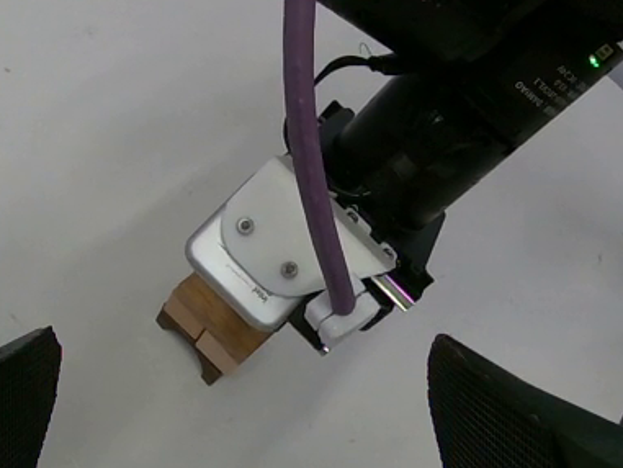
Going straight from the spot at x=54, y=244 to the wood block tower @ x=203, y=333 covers 5 in.
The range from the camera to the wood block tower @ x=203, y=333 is 15 in.
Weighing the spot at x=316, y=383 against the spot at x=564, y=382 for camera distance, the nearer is the spot at x=316, y=383.
